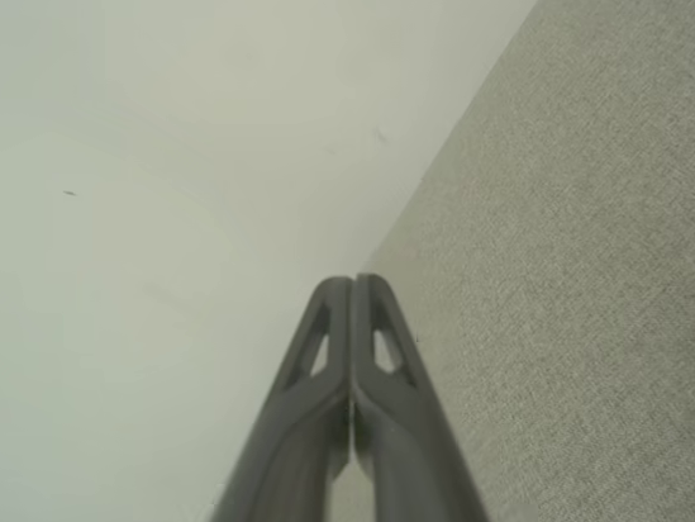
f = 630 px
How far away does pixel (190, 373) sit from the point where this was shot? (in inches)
28.7 inches

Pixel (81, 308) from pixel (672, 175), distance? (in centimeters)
61.8 centimeters

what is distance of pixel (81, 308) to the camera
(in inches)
26.8 inches

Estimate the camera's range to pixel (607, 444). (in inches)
7.9 inches

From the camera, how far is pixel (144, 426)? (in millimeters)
772 millimeters

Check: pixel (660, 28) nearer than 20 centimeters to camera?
no

